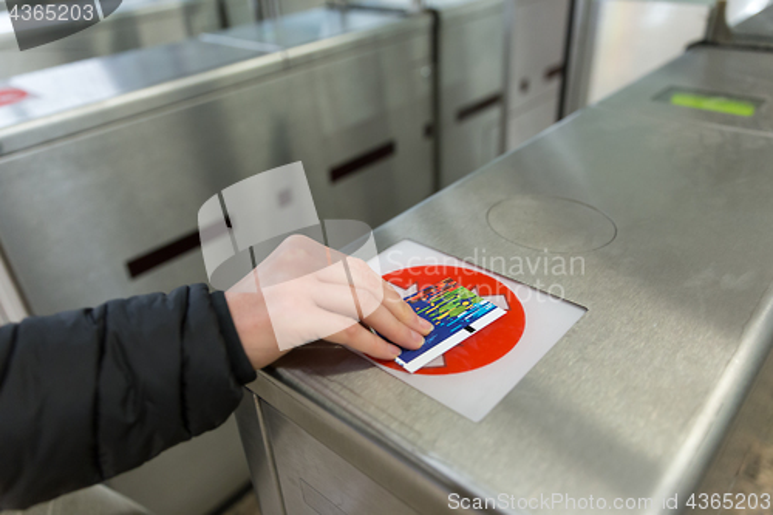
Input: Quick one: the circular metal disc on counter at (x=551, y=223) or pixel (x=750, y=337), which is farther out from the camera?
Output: The circular metal disc on counter at (x=551, y=223)
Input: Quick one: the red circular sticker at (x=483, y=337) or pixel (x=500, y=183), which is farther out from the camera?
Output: Pixel (x=500, y=183)
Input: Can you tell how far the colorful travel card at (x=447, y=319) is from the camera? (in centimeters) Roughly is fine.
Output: Roughly 53 centimeters
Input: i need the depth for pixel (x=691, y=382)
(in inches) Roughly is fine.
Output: Roughly 18 inches
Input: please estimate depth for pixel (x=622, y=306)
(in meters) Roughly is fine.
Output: Roughly 0.53 meters
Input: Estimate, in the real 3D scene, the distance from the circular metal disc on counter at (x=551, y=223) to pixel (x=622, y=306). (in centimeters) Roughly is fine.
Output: Roughly 13 centimeters
